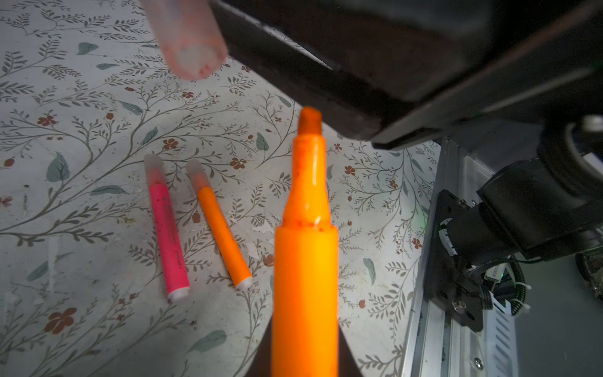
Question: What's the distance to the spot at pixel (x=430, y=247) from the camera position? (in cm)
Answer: Roughly 28.9 cm.

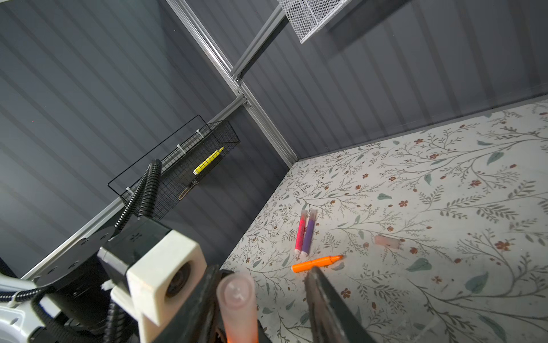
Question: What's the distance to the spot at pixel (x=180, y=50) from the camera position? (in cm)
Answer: Roughly 75.3 cm.

